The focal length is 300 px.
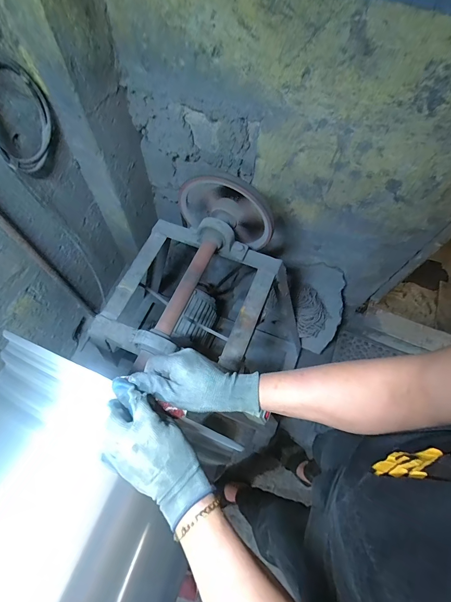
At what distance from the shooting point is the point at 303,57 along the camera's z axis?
1.922 ft

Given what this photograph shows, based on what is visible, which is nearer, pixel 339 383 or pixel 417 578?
pixel 417 578

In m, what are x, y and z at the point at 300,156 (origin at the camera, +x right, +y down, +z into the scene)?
(0.190, -0.371, 0.771)

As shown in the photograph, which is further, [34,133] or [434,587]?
[34,133]

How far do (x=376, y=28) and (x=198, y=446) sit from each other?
2.438 ft

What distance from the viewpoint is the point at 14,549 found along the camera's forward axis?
32.0 centimetres

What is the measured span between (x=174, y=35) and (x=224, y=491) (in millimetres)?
1279

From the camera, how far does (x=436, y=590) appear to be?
0.20 m

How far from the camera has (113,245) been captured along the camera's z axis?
1.19 m

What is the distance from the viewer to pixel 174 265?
52.10 inches

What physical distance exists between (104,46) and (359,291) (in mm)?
1046

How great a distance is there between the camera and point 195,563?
0.29 metres

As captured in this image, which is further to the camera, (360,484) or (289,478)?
(289,478)

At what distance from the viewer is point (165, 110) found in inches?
30.75

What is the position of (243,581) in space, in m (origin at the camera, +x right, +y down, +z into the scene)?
(0.015, 0.247, 0.264)

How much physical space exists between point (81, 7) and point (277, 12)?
0.39 m

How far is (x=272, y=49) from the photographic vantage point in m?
0.59

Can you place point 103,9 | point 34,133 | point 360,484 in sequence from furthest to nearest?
point 34,133, point 103,9, point 360,484

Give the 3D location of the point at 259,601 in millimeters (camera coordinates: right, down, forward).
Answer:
(27, 253, 252)

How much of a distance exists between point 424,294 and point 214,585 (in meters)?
1.41

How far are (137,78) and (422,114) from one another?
2.151 ft

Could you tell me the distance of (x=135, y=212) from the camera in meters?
1.04

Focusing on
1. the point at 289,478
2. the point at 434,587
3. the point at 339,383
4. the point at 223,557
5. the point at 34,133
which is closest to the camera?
the point at 434,587
